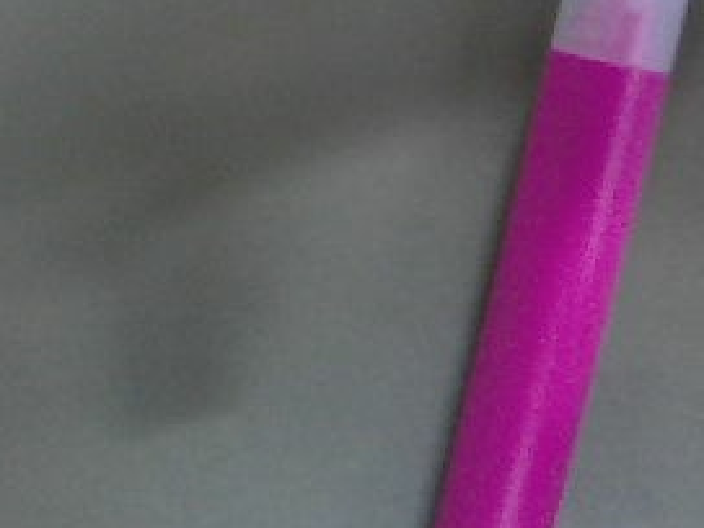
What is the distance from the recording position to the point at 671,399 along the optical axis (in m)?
0.164

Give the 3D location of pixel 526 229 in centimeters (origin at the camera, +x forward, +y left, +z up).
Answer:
(15.2, -2.2, 0.4)

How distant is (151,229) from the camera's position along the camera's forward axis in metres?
0.165

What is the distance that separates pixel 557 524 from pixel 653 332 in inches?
1.18

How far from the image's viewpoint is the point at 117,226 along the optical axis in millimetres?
165

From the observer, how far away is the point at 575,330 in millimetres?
153

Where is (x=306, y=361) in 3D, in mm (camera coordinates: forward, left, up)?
(167, 6, -13)

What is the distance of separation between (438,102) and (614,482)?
5.7 centimetres

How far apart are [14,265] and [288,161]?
1.60 inches

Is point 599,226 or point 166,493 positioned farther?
point 166,493

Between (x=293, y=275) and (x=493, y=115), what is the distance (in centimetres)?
3.5

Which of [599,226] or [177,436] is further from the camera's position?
[177,436]

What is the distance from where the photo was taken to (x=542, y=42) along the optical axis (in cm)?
15.5

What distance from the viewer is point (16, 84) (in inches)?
6.39

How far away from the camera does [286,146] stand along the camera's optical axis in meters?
0.161

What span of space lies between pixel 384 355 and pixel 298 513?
1.01 inches

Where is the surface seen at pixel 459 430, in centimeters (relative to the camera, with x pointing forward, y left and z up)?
(16.2, -1.4, -2.2)

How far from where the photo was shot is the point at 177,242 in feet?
0.542

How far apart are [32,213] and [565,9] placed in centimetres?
7.7

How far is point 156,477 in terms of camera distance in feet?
0.567
